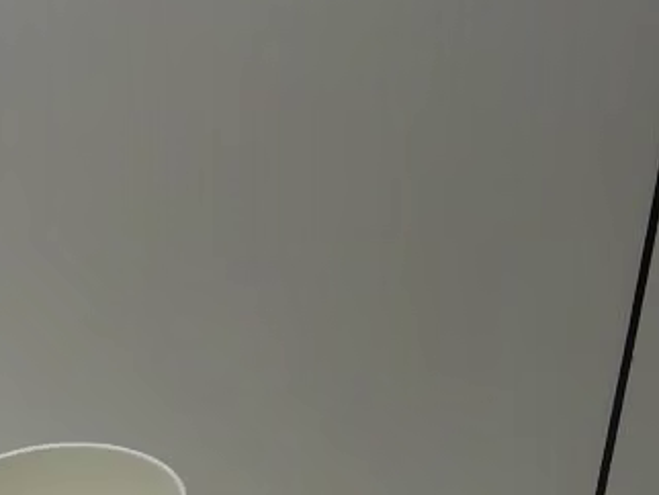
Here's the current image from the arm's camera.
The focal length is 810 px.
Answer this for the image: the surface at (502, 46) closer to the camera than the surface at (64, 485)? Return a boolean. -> false
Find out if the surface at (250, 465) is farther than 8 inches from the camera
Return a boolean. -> true
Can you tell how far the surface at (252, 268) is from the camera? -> 16.3 inches
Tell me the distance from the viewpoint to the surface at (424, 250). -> 15.5 inches
